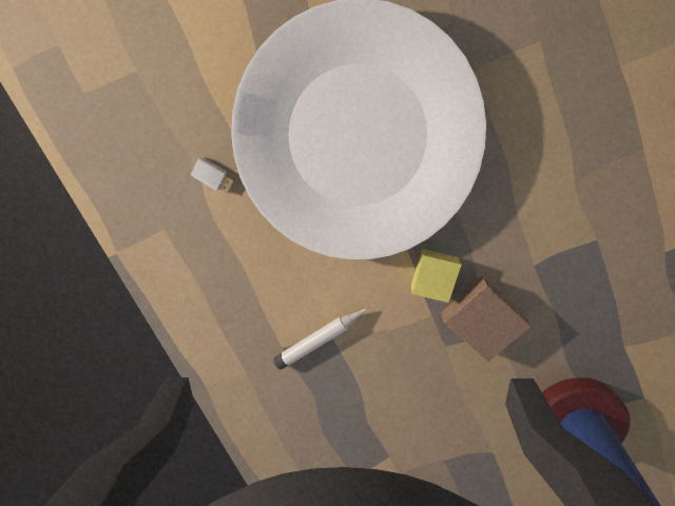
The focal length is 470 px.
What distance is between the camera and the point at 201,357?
0.51 meters

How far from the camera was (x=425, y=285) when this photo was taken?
1.432 ft

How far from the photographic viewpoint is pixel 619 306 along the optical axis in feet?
1.47

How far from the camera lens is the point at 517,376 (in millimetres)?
481

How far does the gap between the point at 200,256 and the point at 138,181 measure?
91mm

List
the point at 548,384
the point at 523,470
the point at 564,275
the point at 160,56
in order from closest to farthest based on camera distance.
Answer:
the point at 160,56, the point at 564,275, the point at 548,384, the point at 523,470

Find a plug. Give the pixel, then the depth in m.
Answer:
(212, 175), 0.431 m

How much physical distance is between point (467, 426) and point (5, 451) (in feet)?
5.67

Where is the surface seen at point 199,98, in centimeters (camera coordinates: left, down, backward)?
(12.1, -13.6, -41.8)

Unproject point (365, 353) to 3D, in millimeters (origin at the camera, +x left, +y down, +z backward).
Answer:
(-29, 104, -489)

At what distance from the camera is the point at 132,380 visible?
1.45 metres

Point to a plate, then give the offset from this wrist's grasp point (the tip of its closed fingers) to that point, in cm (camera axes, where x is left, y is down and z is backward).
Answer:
[359, 129], offset (-1.5, -15.4, -25.1)

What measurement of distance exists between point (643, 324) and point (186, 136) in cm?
46.2

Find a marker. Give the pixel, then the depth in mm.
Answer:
[315,339], 472 mm

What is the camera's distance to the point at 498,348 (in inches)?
17.60

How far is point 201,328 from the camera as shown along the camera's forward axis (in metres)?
0.50

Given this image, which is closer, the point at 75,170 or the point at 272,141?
the point at 272,141

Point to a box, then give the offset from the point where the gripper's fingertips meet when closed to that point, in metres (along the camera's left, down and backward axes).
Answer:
[485,319], offset (-0.133, 0.015, -0.279)

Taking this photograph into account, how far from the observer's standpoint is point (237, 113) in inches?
15.61

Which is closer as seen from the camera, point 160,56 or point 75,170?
point 160,56

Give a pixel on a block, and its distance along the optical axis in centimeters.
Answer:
(436, 275), 43.2 centimeters

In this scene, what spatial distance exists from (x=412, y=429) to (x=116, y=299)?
43.63 inches
